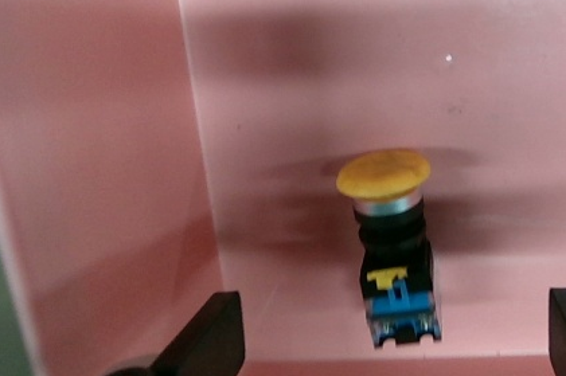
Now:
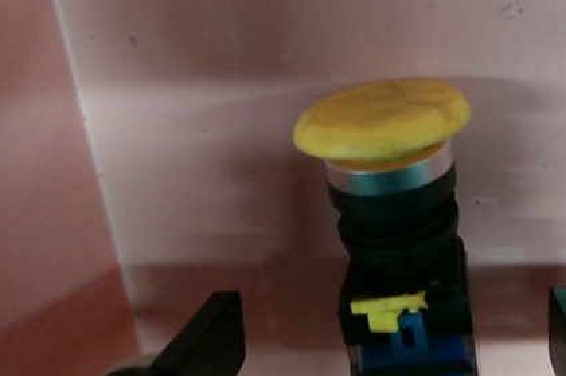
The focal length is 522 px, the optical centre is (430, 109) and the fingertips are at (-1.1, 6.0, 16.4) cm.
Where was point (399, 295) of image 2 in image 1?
[392, 267]
